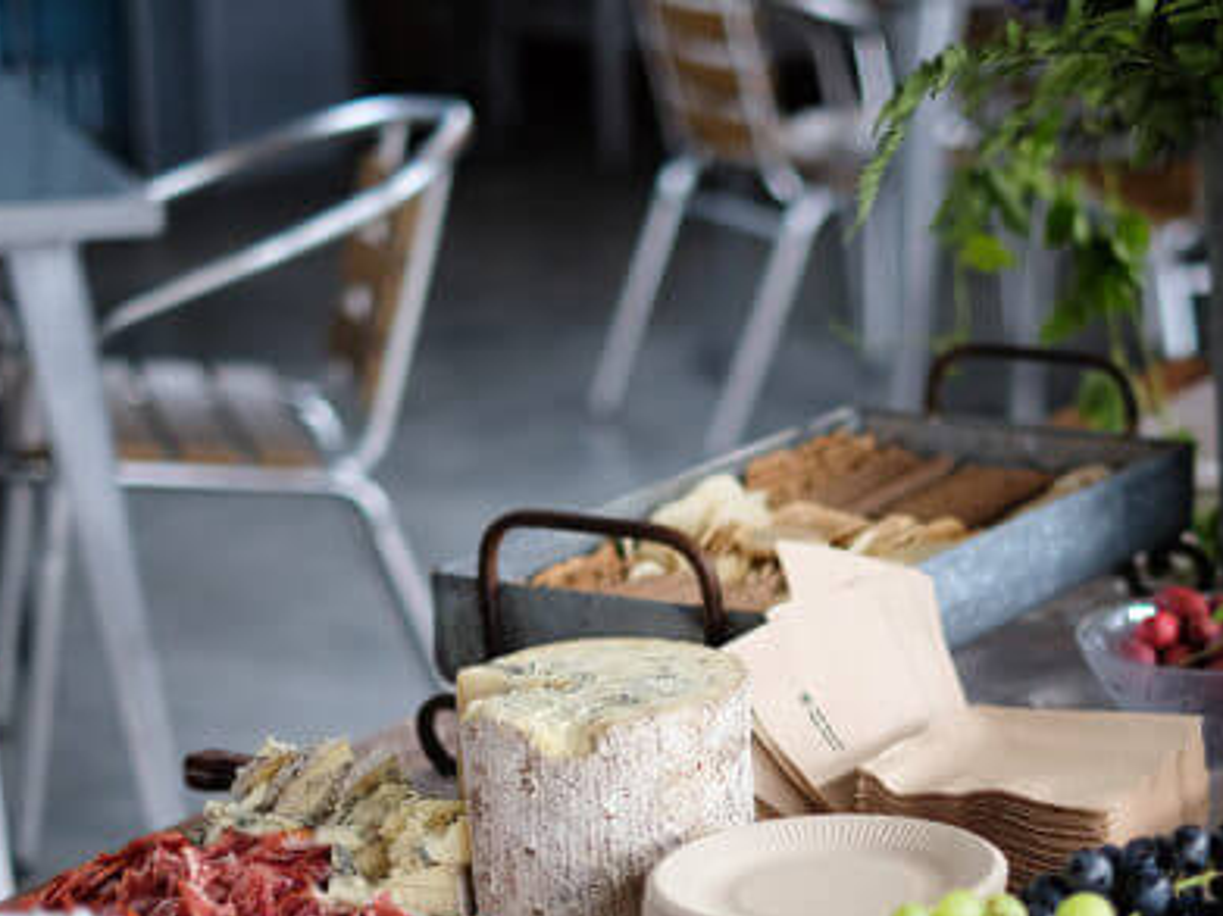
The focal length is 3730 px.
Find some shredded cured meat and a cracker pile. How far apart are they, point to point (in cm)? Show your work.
Shredded cured meat: at (270, 898), depth ≈ 182.6 cm
Cracker pile: at (817, 511), depth ≈ 228.5 cm
Gap across the image ≈ 34.2 cm
Depth gap = 228.5 - 182.6 = 45.9 cm
Distance = sqrt(gap across the image^2 + depth gap^2) = sqrt(34.2^2 + 45.9^2) = 57.2 cm
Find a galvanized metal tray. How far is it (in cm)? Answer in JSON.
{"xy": [958, 573], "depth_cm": 216.6}
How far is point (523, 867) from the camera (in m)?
1.85
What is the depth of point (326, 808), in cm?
197.9
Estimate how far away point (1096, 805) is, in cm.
189.7
